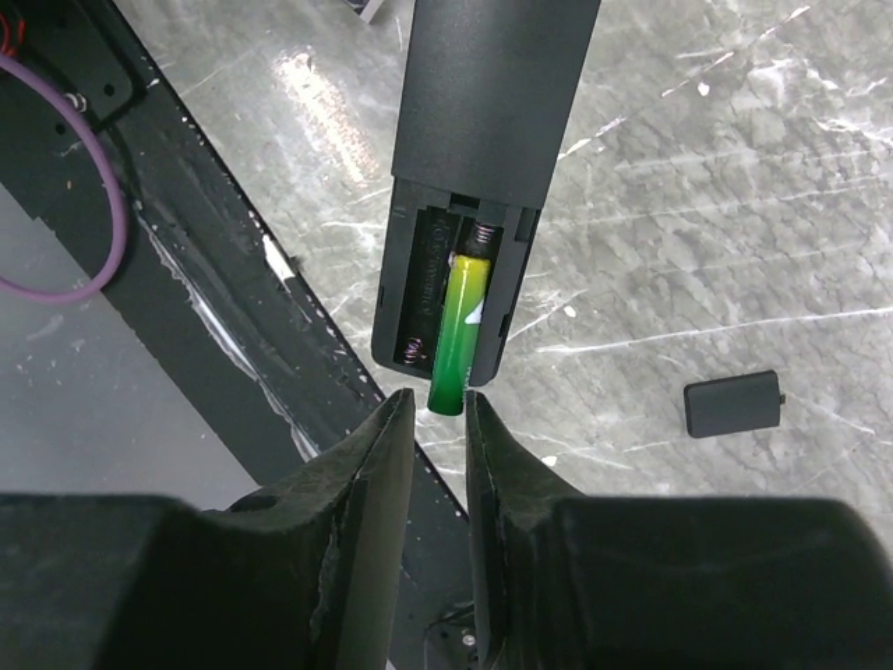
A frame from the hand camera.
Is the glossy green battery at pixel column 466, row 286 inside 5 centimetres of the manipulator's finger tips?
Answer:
Yep.
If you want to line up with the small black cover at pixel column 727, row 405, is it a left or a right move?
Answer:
Right.
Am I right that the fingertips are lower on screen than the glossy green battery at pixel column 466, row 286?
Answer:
Yep.
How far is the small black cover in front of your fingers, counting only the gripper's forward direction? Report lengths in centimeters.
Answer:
~10.7 centimetres.
